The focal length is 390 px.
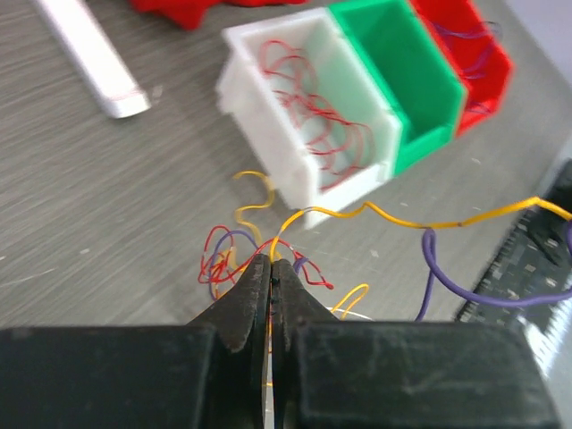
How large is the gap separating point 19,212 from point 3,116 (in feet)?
0.267

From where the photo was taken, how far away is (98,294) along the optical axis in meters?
0.291

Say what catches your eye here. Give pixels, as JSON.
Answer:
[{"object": "yellow cable", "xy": [343, 213]}]

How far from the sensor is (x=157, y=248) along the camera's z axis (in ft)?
1.051

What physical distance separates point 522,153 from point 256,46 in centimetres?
45.5

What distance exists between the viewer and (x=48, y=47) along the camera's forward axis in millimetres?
330

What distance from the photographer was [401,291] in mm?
414

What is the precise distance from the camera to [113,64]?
0.329 m

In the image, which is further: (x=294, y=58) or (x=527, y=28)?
(x=527, y=28)

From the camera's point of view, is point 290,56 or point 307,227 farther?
point 290,56

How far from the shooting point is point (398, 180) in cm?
46.1

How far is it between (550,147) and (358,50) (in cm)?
43.3

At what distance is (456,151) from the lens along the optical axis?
1.717ft

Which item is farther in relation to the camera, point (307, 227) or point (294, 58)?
point (294, 58)

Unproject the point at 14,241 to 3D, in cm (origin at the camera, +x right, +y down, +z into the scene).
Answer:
(-20.1, 2.0, 27.7)

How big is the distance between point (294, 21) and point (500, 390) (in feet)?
1.243

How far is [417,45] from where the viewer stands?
1.457 feet

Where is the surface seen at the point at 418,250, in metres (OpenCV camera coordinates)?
(0.150, 0.041, 0.442)
